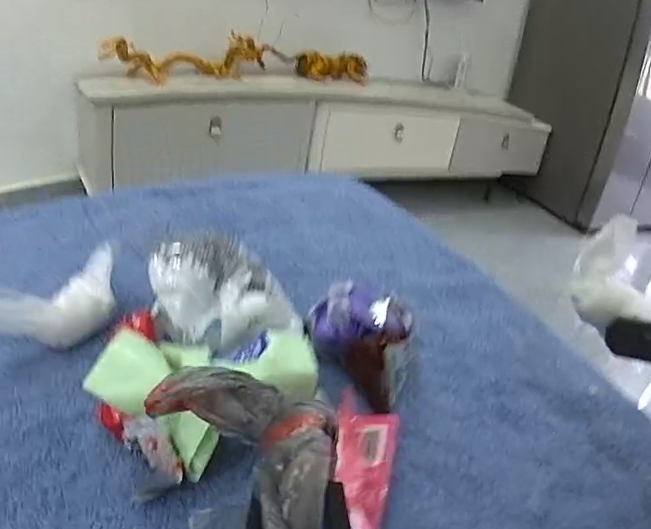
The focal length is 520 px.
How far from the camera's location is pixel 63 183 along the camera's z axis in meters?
1.439

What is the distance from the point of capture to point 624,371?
1213 mm

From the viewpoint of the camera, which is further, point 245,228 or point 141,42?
point 141,42

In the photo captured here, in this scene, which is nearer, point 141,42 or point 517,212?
point 141,42

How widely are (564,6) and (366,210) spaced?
2045 millimetres

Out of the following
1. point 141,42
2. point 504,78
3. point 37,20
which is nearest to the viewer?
point 37,20

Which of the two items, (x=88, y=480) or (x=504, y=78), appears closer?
(x=88, y=480)

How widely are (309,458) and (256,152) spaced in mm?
1373

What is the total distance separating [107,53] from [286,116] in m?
0.525

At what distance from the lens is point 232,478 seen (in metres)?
0.218

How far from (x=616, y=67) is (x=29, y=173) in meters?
2.143

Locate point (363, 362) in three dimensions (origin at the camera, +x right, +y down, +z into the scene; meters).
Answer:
(0.020, 0.050, 0.265)

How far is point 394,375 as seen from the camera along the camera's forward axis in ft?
0.860

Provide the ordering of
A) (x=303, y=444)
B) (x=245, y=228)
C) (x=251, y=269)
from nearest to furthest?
(x=303, y=444), (x=251, y=269), (x=245, y=228)

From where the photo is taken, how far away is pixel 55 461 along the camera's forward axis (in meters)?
0.204

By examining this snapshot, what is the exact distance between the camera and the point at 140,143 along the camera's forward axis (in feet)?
4.037

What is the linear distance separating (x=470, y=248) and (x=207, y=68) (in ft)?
3.227

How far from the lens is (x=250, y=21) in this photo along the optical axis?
59.17 inches

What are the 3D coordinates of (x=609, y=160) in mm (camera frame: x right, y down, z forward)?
(1160, -474, 1890)

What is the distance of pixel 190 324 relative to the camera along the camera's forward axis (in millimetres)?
259

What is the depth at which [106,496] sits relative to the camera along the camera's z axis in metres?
0.196

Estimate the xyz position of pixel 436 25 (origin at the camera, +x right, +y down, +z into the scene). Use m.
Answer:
(0.437, -0.960, 1.874)

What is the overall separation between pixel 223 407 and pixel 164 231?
0.287m
